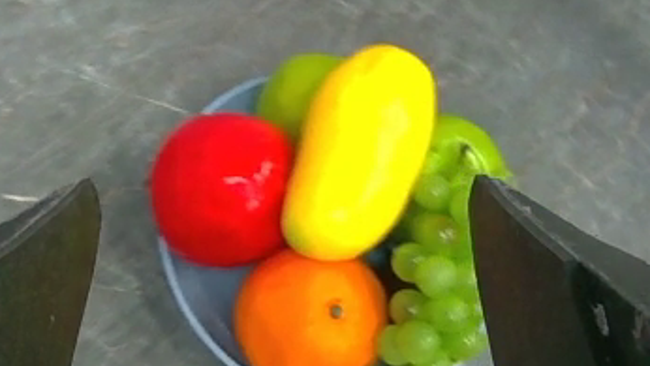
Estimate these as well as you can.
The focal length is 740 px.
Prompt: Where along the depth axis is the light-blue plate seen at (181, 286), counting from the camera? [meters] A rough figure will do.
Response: 0.38 m

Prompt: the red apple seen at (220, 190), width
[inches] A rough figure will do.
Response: 3 in

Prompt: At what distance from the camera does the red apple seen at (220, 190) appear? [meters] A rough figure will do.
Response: 0.35 m

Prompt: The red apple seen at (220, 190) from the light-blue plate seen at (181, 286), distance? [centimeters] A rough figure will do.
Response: 7 cm

